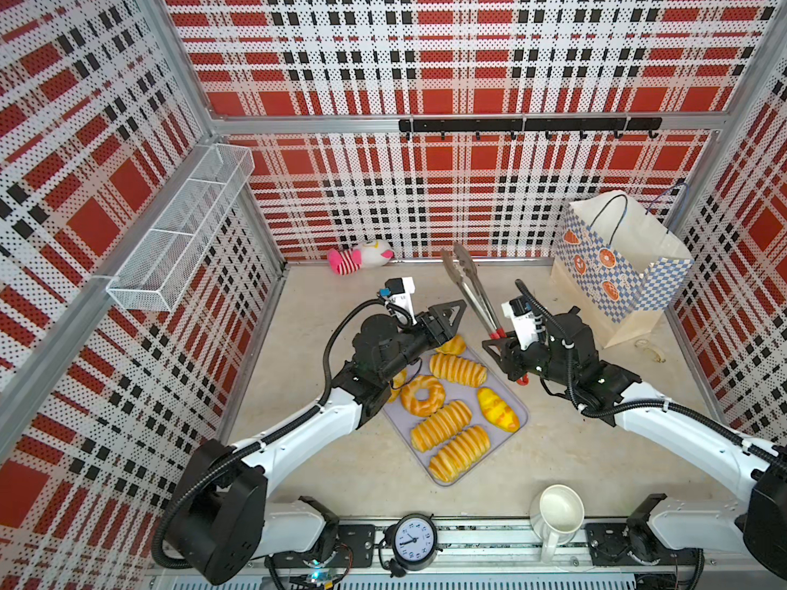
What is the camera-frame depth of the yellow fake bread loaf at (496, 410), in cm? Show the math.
Edges: (476, 390), (517, 431)
Physical span ≈ 12.7 cm
Span in pixels = sqrt((517 - 476)^2 + (431 - 390)^2) = 58 px
Focal length ≈ 400 px
Depth = focal length * physical span / span in pixels = 400 * 12.7 / 58 = 87.6 cm
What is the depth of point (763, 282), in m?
0.844
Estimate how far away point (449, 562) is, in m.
0.745
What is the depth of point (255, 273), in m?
1.153
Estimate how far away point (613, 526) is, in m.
0.765
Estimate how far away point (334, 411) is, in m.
0.557
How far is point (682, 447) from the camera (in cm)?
49.8
